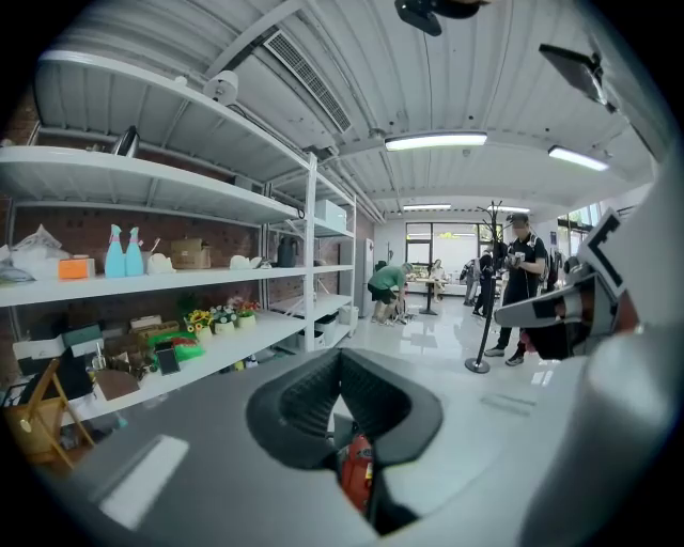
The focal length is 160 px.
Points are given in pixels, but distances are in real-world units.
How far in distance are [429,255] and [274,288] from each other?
17.003 ft

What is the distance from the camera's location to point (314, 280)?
2.357 metres

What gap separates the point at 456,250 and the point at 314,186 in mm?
5574

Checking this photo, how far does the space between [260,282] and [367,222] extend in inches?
166.24

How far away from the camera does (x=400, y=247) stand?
5417 millimetres

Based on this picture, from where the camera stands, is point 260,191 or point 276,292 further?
point 276,292

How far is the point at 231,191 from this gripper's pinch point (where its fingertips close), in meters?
0.836

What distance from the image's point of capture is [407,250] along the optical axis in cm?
546.5

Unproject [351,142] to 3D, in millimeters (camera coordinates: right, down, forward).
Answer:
(120, -1947, 1975)

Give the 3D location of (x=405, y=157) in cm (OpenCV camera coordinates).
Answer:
(105.2, -198.3, 226.5)

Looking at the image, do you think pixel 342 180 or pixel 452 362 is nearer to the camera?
pixel 452 362

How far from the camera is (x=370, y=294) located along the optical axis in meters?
3.235

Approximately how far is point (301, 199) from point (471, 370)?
8.848ft

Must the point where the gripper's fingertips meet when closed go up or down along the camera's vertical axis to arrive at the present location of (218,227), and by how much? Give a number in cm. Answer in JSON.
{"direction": "up", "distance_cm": 44.4}

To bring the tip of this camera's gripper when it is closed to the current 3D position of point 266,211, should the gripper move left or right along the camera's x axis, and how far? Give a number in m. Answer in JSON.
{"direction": "left", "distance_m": 0.475}

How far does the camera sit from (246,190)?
26.51 inches

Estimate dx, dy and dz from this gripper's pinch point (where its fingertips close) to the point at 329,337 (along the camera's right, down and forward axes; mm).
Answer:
(-141, 573, 1464)

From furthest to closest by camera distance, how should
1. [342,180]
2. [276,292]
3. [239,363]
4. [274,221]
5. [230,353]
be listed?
1. [342,180]
2. [276,292]
3. [274,221]
4. [239,363]
5. [230,353]

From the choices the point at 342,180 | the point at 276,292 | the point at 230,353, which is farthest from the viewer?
the point at 342,180

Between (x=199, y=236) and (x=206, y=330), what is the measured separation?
27.97 inches

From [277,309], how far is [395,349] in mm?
1461

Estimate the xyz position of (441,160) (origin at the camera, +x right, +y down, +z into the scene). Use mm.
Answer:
(1702, -1975, 2180)

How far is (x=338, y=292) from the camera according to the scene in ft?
10.440

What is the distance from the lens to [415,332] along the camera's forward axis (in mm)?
2312

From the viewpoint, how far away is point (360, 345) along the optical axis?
1.965m

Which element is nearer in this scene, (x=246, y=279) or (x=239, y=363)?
(x=246, y=279)

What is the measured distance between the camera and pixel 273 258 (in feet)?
5.216
